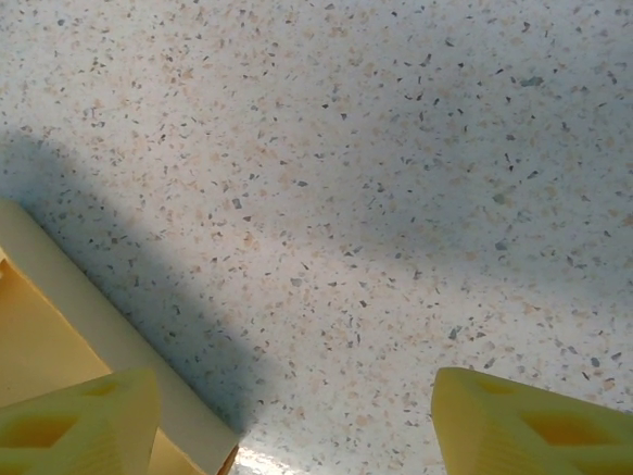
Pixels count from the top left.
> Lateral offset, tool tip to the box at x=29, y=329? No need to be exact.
Left 12 centimeters.
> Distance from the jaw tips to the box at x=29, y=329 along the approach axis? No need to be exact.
~8 centimeters.
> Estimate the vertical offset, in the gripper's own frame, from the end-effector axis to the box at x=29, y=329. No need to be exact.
Down 5 centimeters.
